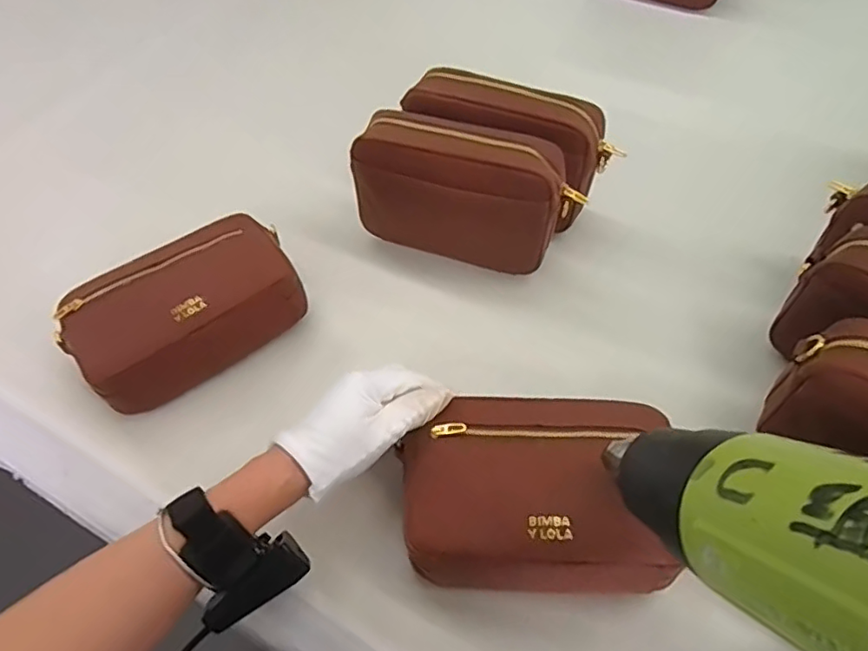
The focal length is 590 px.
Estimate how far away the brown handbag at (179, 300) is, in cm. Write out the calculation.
Opposite edges: (77, 366), (289, 259)
Real size: about 21.2 cm
Apparent size = sqrt((289 - 77)^2 + (366 - 259)^2) = 237 px
Depth = focal length * real size / apparent size = 590 * 21.2 / 237 = 52.8 cm
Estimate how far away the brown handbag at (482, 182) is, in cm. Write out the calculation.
Opposite edges: (354, 139), (585, 201)
Real size: about 22.5 cm
Apparent size = sqrt((585 - 354)^2 + (201 - 139)^2) = 239 px
Depth = focal length * real size / apparent size = 590 * 22.5 / 239 = 55.5 cm
